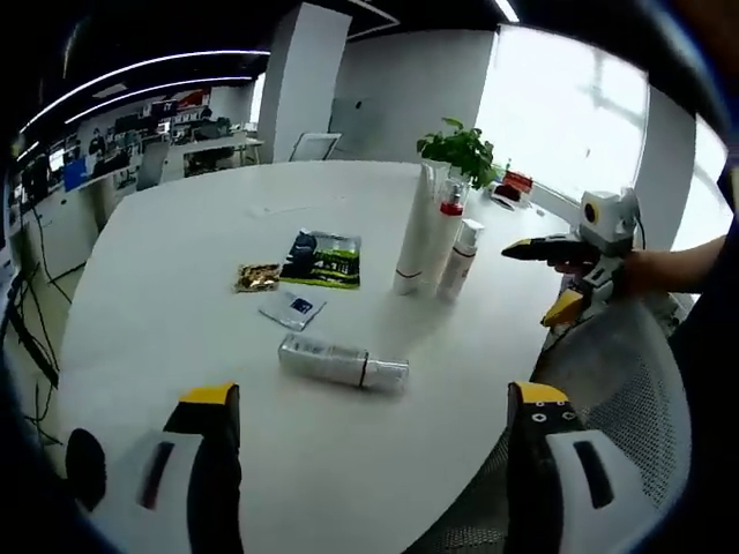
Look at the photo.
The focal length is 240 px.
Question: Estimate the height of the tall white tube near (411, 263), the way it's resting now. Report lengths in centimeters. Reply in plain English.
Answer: As it sits, the tall white tube near (411, 263) is 17.7 centimeters tall.

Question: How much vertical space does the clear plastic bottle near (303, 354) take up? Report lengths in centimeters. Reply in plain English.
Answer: In this pose, the height of the clear plastic bottle near (303, 354) is 3.1 centimeters.

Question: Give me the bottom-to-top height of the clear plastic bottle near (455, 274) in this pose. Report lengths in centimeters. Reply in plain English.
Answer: The clear plastic bottle near (455, 274) rises 12.3 centimeters from the table.

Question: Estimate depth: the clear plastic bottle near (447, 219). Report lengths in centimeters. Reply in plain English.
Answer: From the lens, the clear plastic bottle near (447, 219) is about 32.0 centimeters away.

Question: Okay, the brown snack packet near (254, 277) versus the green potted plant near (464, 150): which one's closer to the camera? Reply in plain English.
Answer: When the brown snack packet near (254, 277) and the green potted plant near (464, 150) are compared by distance to the camera, the closer is the brown snack packet.

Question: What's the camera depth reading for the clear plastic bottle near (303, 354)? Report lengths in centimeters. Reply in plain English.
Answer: From the viewpoint of this photo, the clear plastic bottle near (303, 354) is 20.9 centimeters away.

